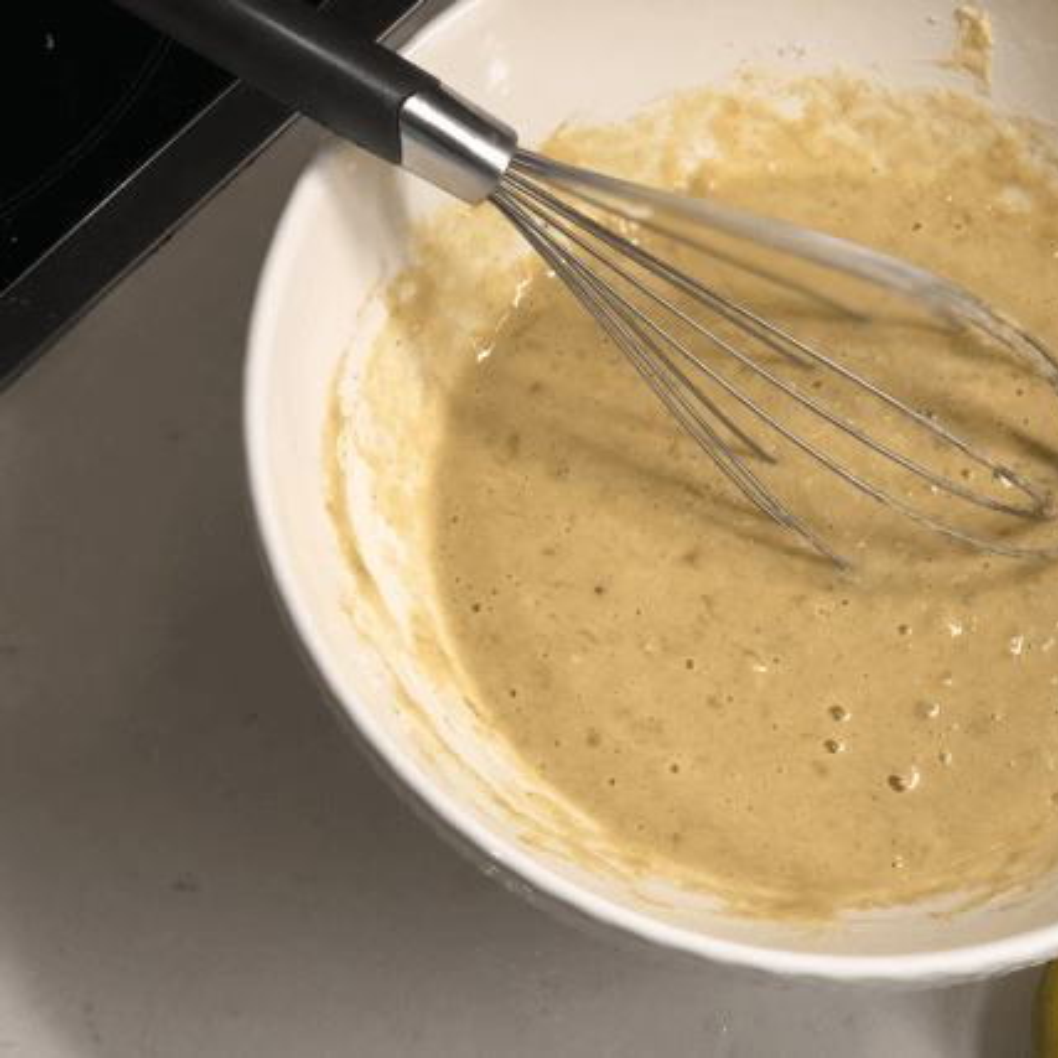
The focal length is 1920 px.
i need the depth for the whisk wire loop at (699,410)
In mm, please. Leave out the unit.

454

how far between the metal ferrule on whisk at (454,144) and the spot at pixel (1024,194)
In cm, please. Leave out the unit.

15.7

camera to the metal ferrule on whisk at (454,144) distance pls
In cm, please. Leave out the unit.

37.4

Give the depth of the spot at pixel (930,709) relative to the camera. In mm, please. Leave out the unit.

425

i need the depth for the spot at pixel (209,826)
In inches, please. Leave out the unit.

16.5

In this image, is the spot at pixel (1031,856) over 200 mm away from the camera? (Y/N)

Y

